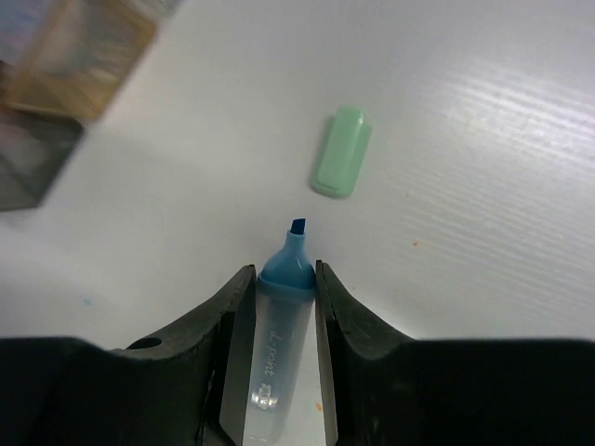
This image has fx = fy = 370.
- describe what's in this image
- A black two-finger gripper is at a blue marker-like pen with a dark tip, with a small green cap-like piece lying on a pale surface and some blurry box-like objects in the upper left corner.
- How far should the jaws open to grab the green cap at 341,153? Roughly is fine.
- 1 in
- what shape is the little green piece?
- Short rounded cylinder
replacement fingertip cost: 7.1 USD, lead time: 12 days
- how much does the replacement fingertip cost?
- 7.1 USD
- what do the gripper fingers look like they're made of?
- Black plastic, by the look of it
